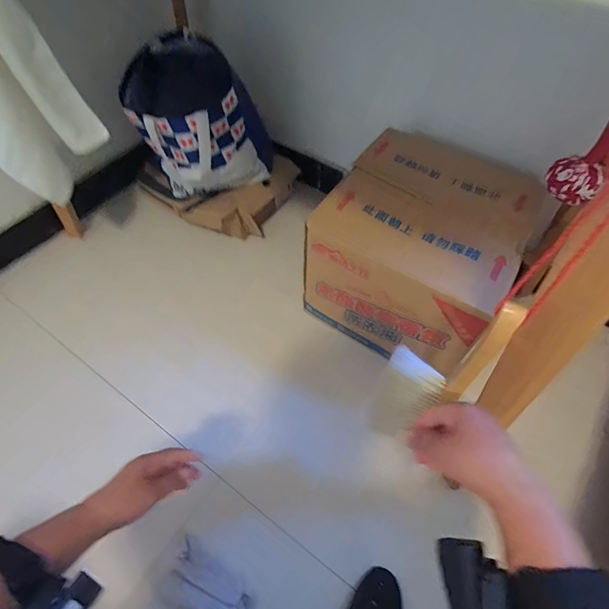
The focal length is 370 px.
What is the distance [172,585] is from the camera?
618 mm

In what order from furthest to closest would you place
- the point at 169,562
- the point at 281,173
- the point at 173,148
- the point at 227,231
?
the point at 281,173
the point at 227,231
the point at 173,148
the point at 169,562

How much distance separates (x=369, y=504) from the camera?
720 millimetres

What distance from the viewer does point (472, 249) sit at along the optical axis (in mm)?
627

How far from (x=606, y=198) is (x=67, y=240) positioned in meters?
1.188

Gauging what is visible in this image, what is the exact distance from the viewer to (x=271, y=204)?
101.3cm

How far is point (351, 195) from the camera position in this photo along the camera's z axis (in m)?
0.697

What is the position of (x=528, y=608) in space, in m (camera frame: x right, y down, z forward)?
(0.139, 0.189, 0.230)

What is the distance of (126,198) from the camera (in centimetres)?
112.4

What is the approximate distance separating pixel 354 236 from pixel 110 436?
3.565 ft

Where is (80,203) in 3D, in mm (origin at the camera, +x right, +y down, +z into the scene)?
(-619, -281, 1026)

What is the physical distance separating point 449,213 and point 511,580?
0.579 metres

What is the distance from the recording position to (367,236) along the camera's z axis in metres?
0.670

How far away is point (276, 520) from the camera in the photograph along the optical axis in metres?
0.711

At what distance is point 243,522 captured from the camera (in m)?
0.700

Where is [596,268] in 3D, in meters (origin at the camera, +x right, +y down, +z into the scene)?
(0.220, -0.027, 0.279)

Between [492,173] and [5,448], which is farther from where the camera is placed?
[5,448]

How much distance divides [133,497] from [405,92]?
3.606 ft

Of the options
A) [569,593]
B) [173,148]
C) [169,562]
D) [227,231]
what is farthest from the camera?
[227,231]

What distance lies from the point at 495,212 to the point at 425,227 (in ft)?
0.444

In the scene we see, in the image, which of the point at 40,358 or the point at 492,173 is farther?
the point at 40,358

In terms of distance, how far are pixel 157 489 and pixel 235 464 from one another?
0.991 feet

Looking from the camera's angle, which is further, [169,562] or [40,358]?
[40,358]
